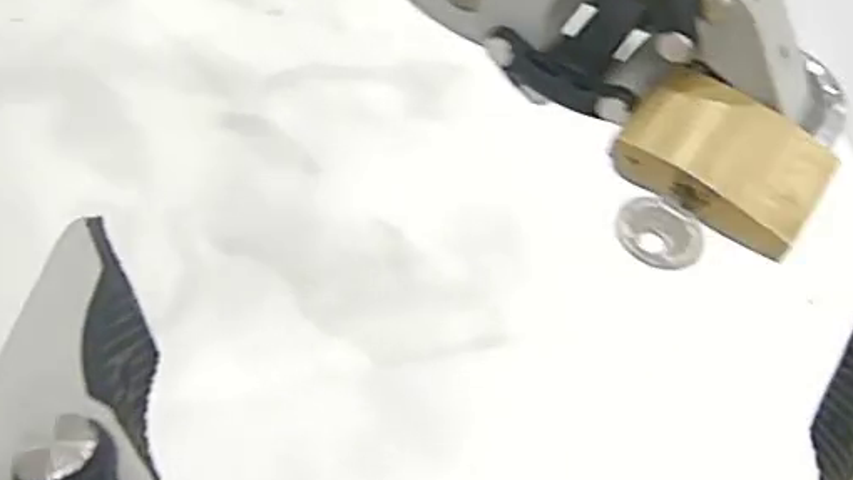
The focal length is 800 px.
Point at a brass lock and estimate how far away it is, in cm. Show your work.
Position in the image: (730, 158)
Edge pixels: (636, 107), (812, 210)
Span in the image = sqrt((812 - 636)^2 + (210 - 107)^2) = 204 px
Physical span: about 4.6 cm
Distance from the camera = focal length * physical span / span in the image = 800 * 4.6 / 204 = 18.0 cm
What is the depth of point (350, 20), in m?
0.387
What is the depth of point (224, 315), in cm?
29.8
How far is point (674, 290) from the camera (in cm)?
38.9
